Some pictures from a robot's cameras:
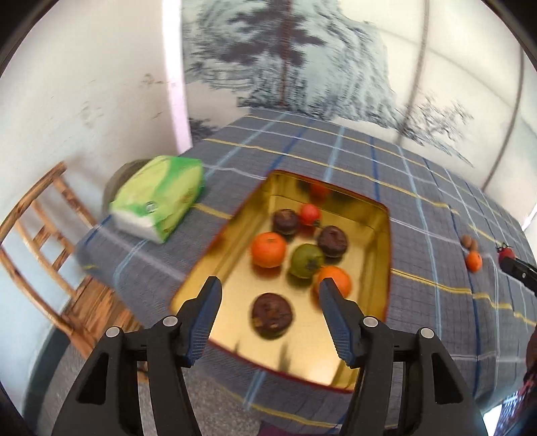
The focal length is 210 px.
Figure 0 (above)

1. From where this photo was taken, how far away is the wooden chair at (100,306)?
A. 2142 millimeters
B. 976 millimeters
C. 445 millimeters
C.
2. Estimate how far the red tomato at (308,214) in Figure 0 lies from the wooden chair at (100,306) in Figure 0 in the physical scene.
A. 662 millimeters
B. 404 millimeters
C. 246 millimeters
A.
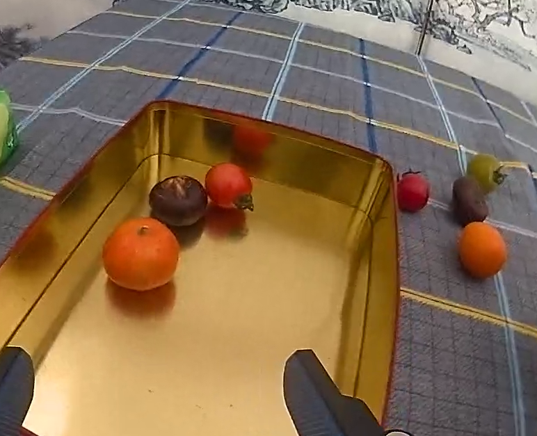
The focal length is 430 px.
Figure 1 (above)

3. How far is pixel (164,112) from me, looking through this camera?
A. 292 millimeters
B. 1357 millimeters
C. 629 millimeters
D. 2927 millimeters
A.
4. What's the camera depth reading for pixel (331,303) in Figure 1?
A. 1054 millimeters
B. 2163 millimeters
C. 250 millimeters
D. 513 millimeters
C.
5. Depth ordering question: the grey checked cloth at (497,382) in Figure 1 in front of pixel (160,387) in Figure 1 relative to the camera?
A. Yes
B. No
B.
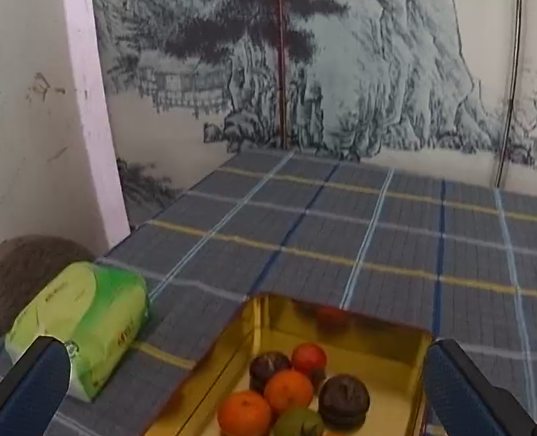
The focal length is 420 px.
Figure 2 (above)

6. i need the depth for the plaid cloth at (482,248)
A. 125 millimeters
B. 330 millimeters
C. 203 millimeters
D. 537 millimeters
D.
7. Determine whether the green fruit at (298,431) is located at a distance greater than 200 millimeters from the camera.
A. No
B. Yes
B.
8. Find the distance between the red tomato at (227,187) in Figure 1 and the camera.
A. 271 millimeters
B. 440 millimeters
A.
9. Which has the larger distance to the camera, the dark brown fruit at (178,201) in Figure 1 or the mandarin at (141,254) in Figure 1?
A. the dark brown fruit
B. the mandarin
A.
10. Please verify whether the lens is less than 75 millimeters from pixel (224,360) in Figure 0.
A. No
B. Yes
A.
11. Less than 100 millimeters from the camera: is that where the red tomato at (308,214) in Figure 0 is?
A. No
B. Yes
A.
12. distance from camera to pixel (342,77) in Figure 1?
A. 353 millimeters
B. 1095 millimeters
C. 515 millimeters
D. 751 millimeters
C.
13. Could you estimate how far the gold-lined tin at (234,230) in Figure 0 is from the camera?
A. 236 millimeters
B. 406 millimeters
A.
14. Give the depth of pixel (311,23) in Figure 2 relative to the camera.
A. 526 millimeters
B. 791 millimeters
B.
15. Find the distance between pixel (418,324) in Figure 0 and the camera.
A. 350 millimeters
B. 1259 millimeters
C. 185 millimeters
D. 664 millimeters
C.
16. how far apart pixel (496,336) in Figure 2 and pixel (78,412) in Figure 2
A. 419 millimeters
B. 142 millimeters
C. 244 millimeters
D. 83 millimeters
A.
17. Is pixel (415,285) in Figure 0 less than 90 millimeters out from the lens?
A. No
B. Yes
A.
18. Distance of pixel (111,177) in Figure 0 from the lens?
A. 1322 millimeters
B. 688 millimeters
B.
